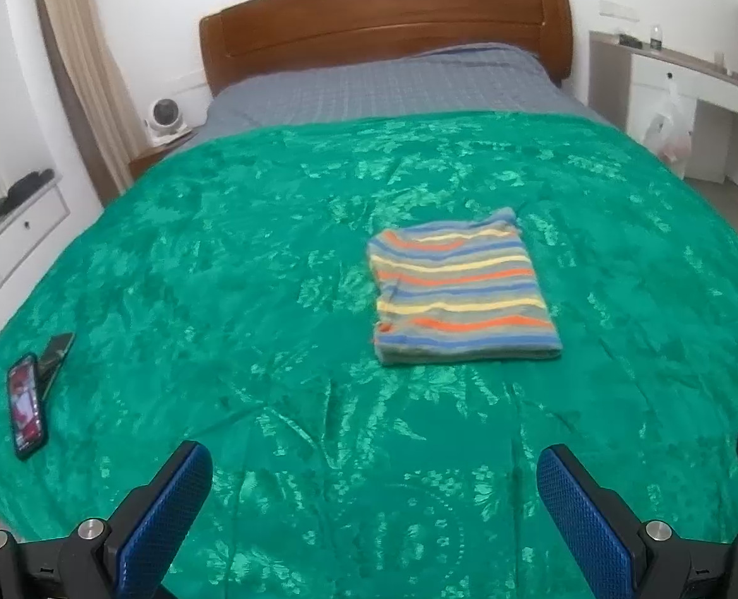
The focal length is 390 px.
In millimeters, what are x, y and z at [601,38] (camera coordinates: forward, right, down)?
(1370, 1145, -1351)

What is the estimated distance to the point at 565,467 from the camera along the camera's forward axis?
0.085 metres

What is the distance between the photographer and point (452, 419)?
32.2cm

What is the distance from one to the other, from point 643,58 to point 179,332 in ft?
6.195

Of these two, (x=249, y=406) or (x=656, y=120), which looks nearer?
(x=249, y=406)

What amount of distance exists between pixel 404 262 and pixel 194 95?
2.072m

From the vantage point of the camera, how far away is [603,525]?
0.203ft

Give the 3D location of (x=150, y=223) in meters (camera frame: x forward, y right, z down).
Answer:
(0.748, -0.475, -0.176)

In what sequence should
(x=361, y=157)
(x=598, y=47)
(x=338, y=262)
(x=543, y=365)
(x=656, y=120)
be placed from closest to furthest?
1. (x=543, y=365)
2. (x=338, y=262)
3. (x=361, y=157)
4. (x=656, y=120)
5. (x=598, y=47)

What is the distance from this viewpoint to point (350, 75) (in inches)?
56.71

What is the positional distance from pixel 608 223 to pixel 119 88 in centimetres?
252.3

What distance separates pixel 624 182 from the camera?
61.7 centimetres

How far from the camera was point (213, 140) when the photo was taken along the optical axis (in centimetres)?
122.9

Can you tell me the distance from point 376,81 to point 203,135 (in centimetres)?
71.3

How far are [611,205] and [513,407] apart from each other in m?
0.462

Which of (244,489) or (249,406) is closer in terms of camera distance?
(244,489)

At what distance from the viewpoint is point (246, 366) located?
0.400 metres

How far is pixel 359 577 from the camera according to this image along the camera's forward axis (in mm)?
240

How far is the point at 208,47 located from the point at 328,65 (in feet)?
2.140

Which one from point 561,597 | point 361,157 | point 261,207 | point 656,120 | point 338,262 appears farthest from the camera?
point 656,120

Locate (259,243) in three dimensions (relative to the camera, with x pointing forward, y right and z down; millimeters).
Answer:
(595, -172, -90)

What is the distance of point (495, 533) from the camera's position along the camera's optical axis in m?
0.244

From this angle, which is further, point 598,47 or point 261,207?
point 598,47
